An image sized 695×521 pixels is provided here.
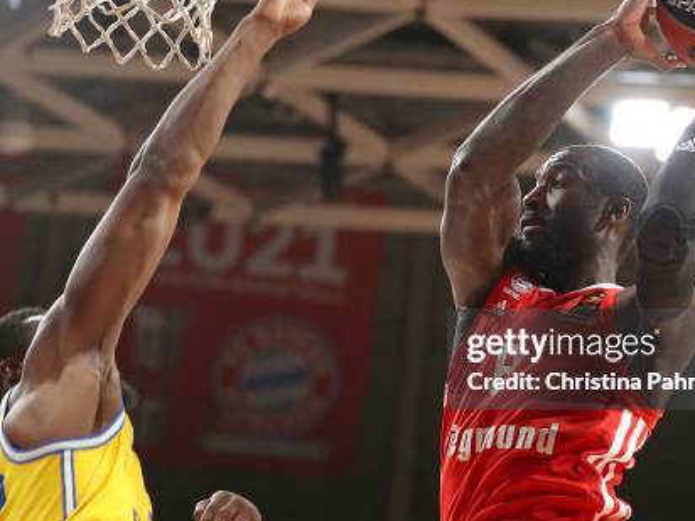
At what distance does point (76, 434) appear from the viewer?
616 cm

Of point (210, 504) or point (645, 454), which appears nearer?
point (210, 504)

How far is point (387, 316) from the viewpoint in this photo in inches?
1322

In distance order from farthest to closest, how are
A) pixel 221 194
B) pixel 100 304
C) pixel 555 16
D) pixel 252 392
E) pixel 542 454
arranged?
pixel 252 392 → pixel 221 194 → pixel 555 16 → pixel 542 454 → pixel 100 304

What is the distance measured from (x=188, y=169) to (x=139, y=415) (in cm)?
2445

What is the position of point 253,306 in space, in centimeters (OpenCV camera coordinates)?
(-97, 47, 3076)

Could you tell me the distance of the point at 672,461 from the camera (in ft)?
106

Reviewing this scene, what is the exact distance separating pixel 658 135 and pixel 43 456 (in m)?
14.0

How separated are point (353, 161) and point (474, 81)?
10.4 feet

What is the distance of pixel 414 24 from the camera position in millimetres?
20783

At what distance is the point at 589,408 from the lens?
721cm

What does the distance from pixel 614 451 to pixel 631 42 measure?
43.8 inches

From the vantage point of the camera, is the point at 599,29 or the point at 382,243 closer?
the point at 599,29

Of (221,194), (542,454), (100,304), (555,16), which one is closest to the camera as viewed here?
(100,304)

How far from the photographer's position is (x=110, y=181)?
1175 inches

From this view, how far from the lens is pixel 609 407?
722 centimetres

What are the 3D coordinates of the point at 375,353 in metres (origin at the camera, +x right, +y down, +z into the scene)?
(0.31, 1.04, 33.23)

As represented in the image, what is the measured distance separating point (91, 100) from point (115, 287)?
17288mm

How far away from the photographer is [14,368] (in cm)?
713

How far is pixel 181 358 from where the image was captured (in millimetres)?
30587

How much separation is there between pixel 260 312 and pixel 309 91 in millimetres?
9775

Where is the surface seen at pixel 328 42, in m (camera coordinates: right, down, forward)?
(-0.13, -1.41, 19.24)

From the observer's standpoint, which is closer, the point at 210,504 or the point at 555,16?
the point at 210,504
